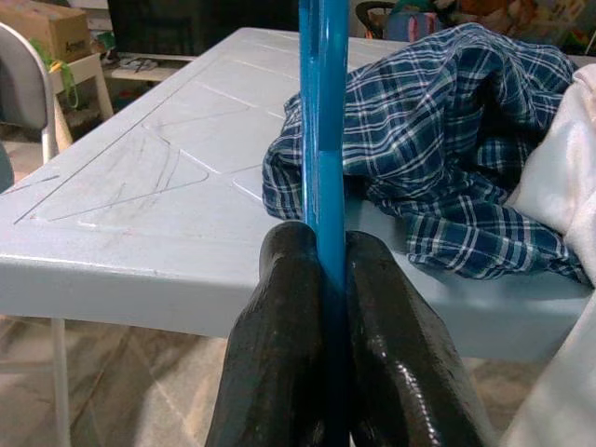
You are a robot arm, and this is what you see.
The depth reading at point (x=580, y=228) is 186 mm.
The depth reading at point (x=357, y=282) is 69 mm.
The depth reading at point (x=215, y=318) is 199 mm.
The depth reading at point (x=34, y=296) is 200 mm.
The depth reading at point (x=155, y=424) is 837 mm.
